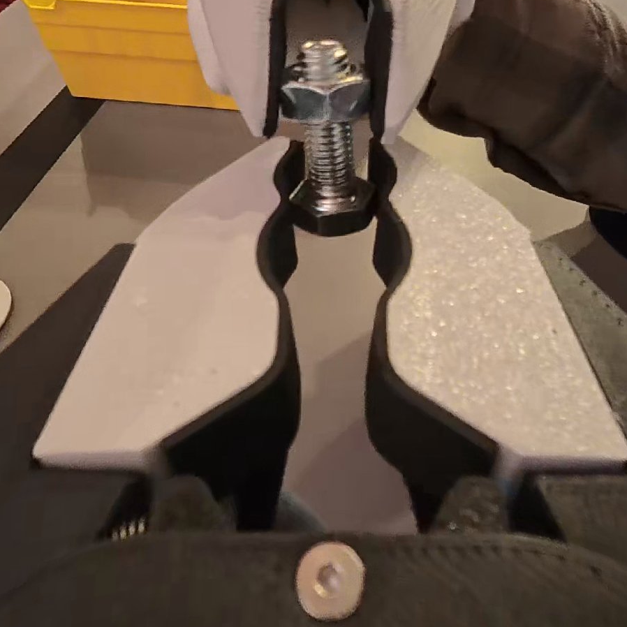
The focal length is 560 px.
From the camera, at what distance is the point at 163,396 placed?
7.4cm

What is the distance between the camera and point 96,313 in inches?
3.28

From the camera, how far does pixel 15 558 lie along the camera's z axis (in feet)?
0.203

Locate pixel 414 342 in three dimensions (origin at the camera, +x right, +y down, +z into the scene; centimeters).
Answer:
(1.4, 0.3, 7.8)

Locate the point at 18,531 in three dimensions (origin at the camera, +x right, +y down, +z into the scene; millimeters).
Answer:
(-29, 20, 63)

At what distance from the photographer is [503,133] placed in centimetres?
29.2

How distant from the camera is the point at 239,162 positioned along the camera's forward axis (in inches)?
4.37

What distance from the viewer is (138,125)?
0.469 m

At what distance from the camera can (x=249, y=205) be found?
101mm

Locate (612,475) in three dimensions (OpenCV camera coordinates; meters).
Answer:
(0.033, 0.016, 0.066)

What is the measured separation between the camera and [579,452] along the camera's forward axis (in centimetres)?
6.7

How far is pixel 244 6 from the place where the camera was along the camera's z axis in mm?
95
